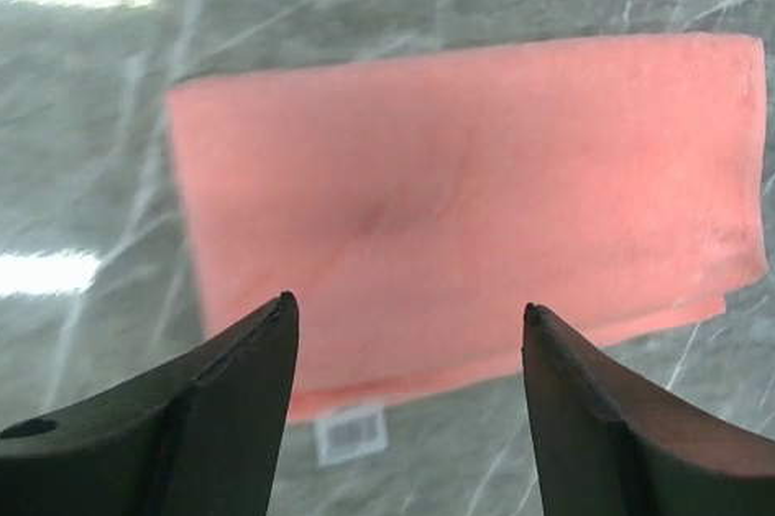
### How far forward until the jaws are level with the salmon-pink towel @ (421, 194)?
1. 14.2 centimetres
2. 9.3 centimetres
3. 6.1 centimetres
2

